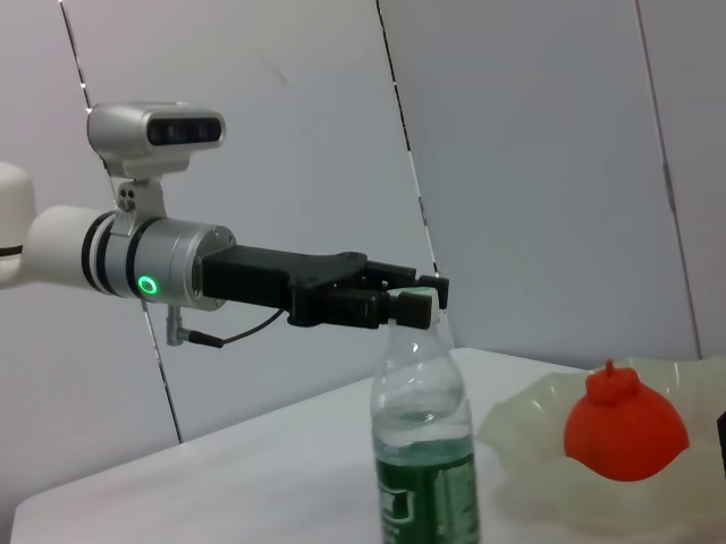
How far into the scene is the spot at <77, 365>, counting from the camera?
80.5 cm
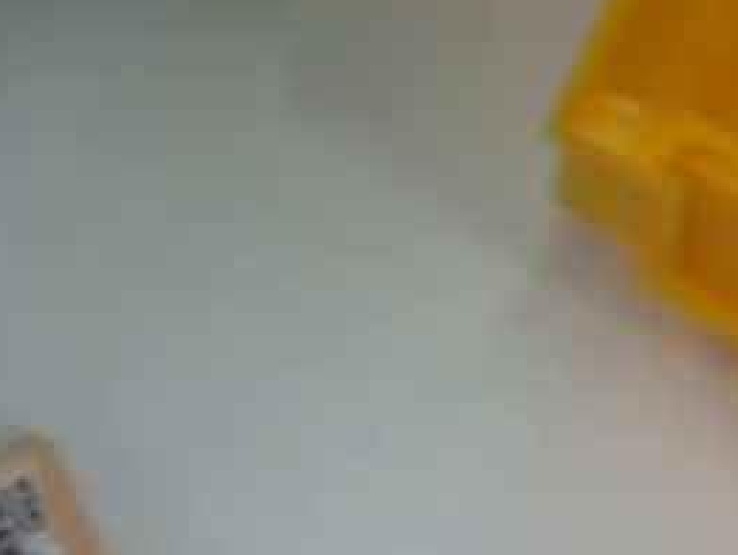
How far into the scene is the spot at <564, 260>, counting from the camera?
25.6 cm
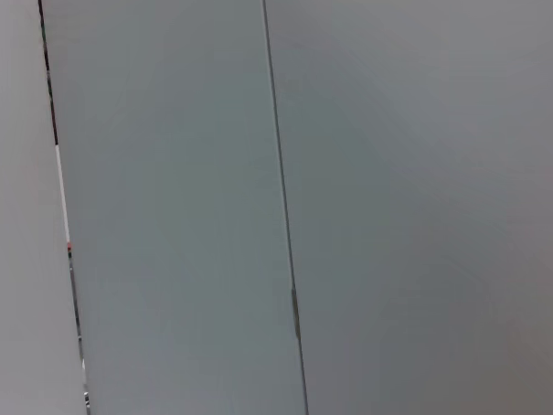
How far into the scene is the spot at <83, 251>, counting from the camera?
74.8 cm
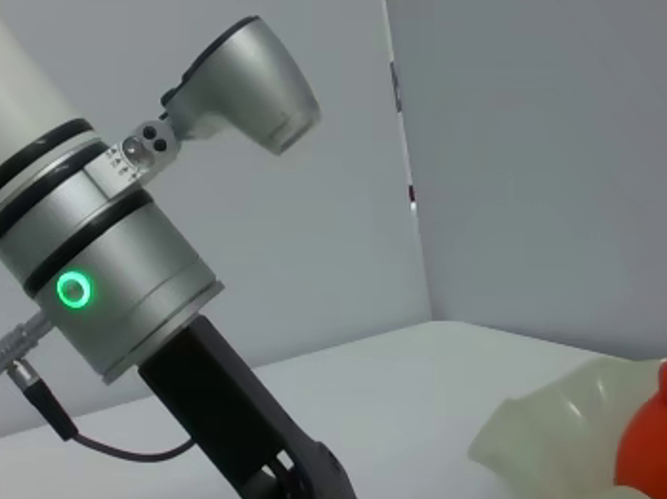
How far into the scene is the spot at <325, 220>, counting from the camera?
96.0 cm
